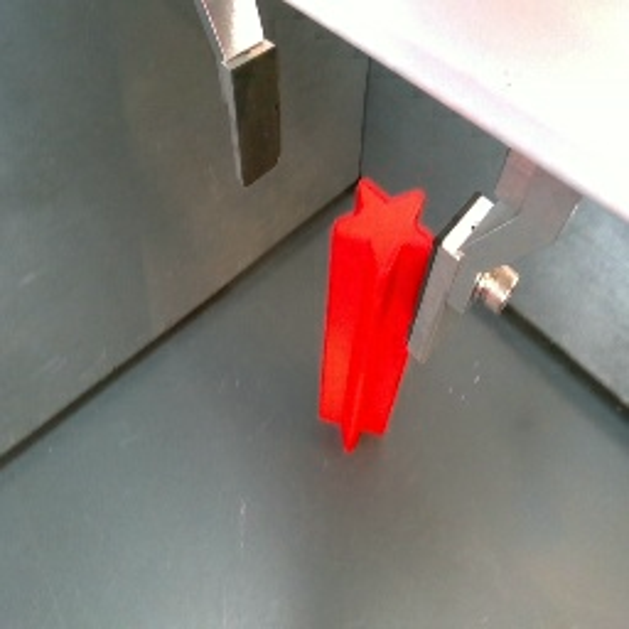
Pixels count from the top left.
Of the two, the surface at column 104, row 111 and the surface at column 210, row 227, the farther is the surface at column 210, row 227.
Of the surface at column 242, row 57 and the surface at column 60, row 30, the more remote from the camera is the surface at column 60, row 30.
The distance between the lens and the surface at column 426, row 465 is 7.6 in.
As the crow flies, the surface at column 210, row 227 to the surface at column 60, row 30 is 3.9 in.
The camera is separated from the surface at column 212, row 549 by 6.8 in.
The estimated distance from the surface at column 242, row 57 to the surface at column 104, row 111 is 5.1 in.
